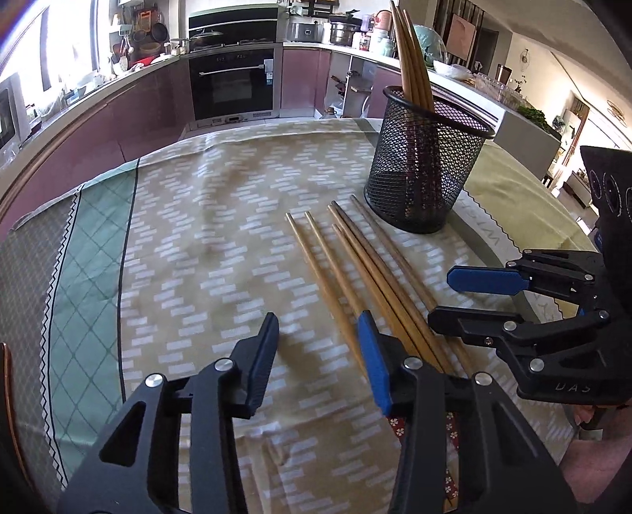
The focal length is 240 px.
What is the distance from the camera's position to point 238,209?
0.590 ft

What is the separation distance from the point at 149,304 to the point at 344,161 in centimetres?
21.6

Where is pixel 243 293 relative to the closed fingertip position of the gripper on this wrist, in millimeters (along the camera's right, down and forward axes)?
(-43, -13, 6)

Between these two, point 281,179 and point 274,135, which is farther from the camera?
point 274,135

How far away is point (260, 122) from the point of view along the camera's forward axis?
193.7 centimetres

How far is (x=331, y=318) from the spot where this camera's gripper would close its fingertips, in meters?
0.008

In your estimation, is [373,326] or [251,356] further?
[373,326]

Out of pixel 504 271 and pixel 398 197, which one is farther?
pixel 398 197

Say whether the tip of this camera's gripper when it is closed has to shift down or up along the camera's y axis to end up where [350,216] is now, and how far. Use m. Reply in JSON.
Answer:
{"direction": "up", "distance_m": 0.065}

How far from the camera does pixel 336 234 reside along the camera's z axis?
171 millimetres

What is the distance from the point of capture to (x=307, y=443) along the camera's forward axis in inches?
3.50

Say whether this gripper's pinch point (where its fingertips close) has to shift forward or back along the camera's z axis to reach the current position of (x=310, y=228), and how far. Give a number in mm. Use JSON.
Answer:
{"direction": "forward", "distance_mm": 43}

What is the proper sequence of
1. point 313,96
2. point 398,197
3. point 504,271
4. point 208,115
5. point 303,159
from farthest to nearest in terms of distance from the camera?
point 313,96
point 208,115
point 303,159
point 398,197
point 504,271

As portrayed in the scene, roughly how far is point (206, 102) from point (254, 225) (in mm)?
2233

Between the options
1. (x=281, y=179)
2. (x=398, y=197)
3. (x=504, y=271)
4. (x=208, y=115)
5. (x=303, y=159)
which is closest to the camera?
(x=504, y=271)

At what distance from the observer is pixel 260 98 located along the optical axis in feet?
6.019

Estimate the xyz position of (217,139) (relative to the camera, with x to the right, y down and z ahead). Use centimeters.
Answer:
(-10.7, -12.4, 22.2)

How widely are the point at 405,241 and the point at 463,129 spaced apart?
9.3 centimetres

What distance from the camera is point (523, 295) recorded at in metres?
0.149

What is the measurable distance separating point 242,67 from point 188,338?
7.364 ft

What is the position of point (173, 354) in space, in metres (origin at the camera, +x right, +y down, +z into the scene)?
(-0.078, 0.053, 0.107)

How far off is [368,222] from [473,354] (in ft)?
0.403

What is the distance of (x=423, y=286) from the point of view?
150 mm

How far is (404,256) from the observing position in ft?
0.544

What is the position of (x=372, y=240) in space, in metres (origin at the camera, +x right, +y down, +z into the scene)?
(0.040, -0.011, 0.172)

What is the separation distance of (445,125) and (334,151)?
14.8cm

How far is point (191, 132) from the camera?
5.855ft
